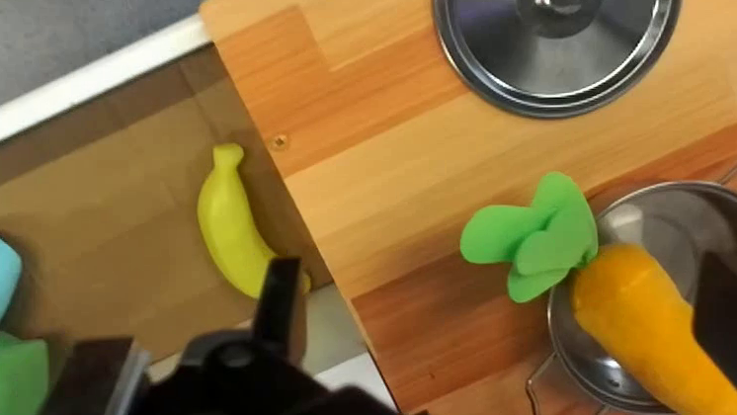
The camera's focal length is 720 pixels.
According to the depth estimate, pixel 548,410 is 33 cm from the camera.
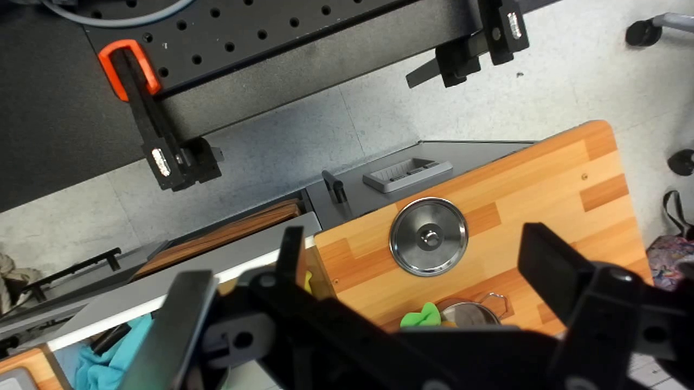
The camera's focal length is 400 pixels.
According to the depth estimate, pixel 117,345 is 52 cm from the camera.
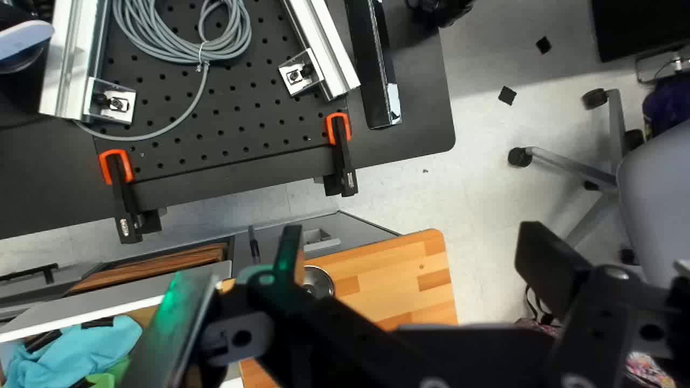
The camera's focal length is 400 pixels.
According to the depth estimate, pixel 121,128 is 45 cm from the camera.
